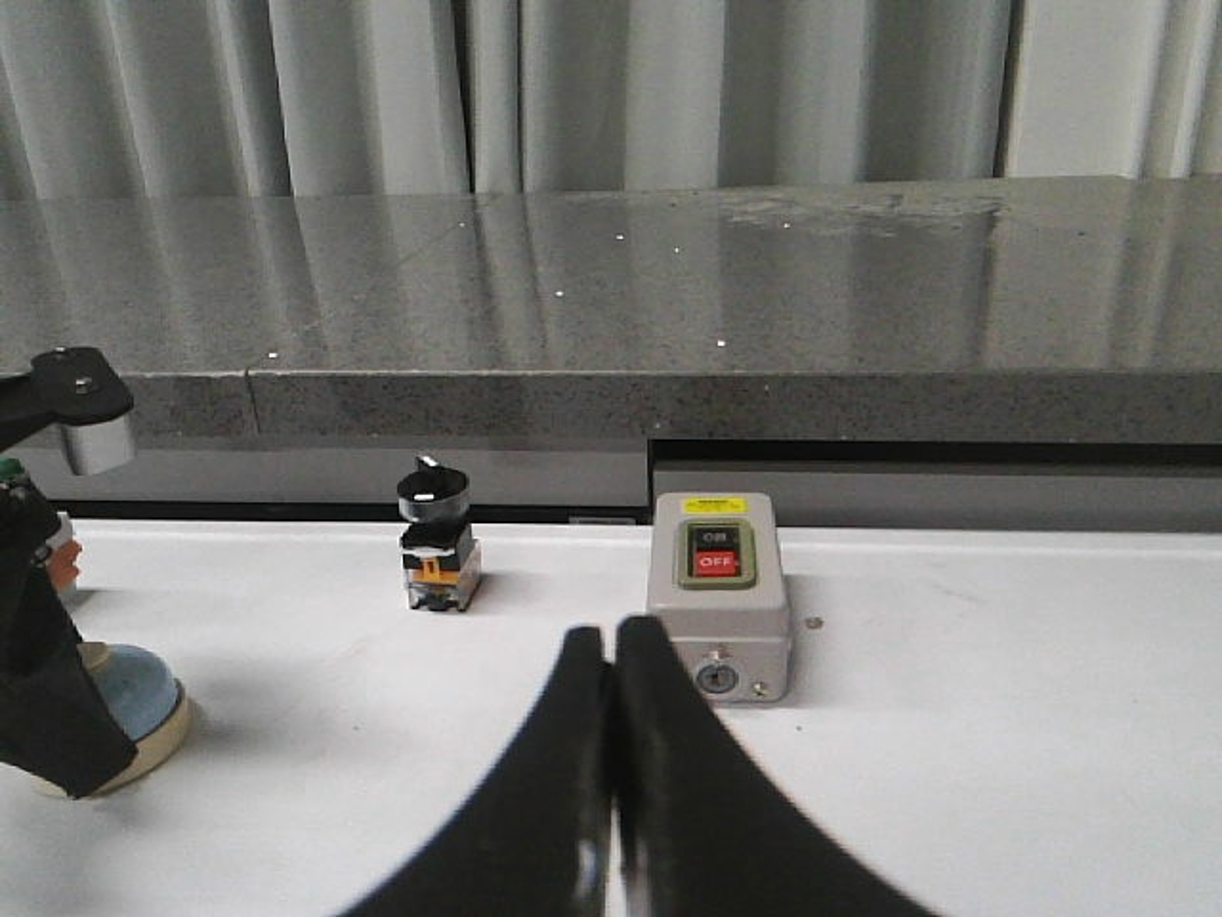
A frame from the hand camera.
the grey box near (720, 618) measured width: 2.2 in
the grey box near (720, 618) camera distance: 14.9 in
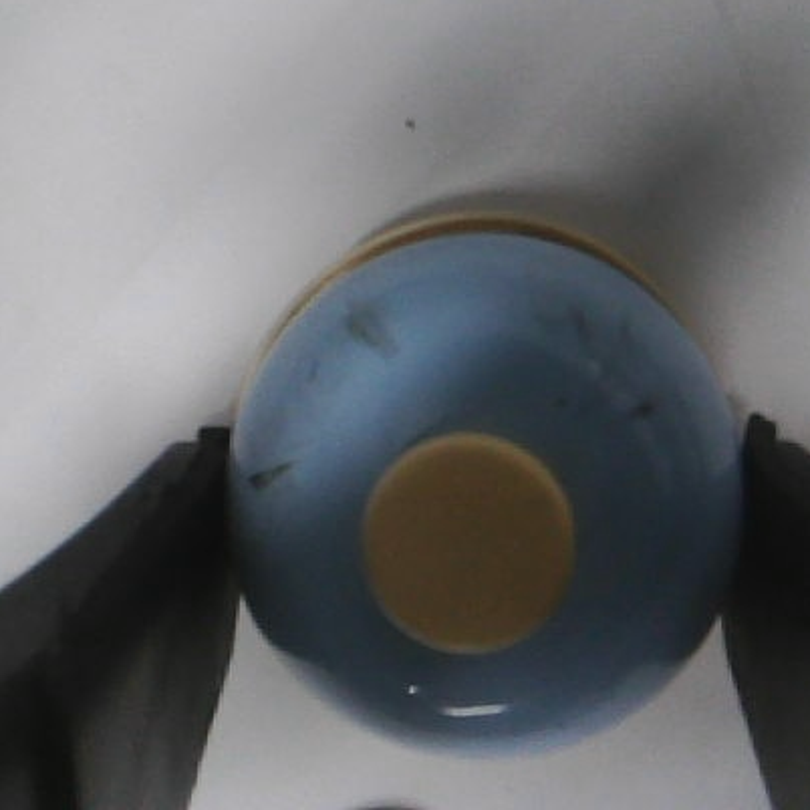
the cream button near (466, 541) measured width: 0.8 in
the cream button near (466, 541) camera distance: 3.6 in
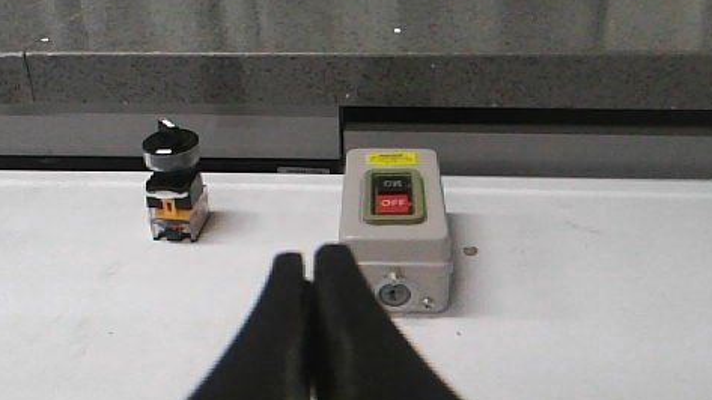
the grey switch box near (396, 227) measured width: 2.2 in
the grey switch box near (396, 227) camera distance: 15.2 in
